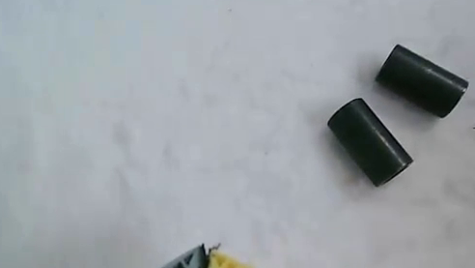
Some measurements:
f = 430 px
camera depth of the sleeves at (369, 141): 0.18 meters
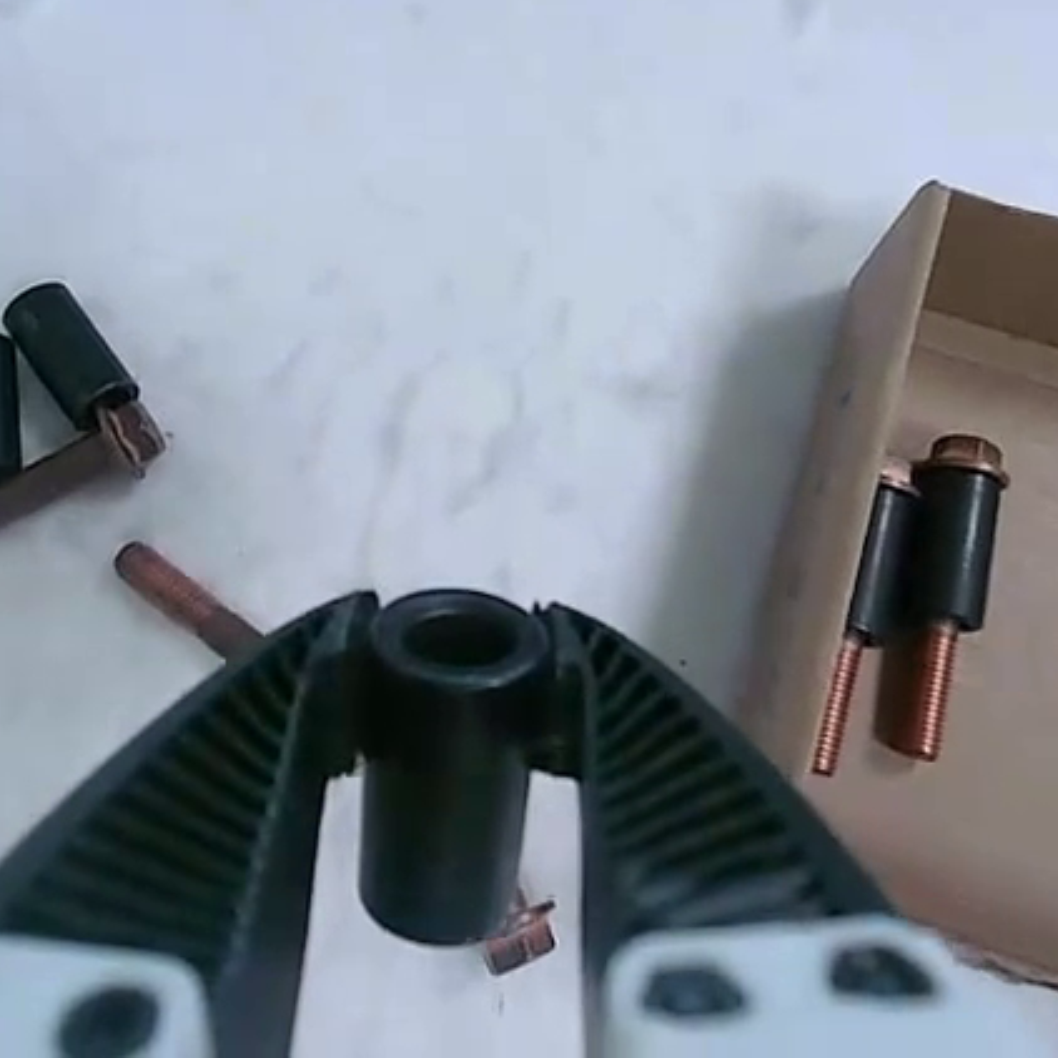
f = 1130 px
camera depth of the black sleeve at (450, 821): 0.12 meters
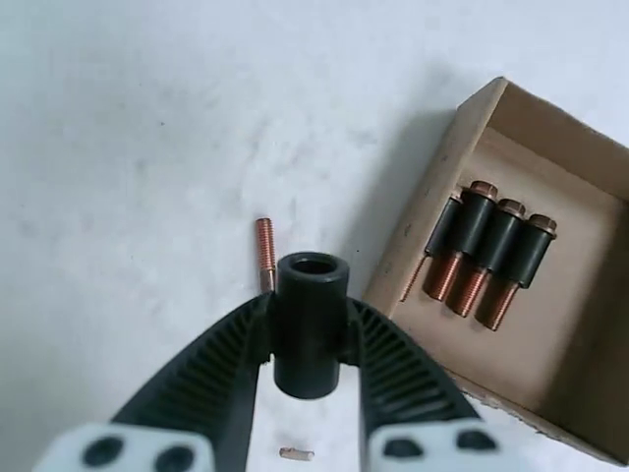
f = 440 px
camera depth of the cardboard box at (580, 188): 0.28 meters
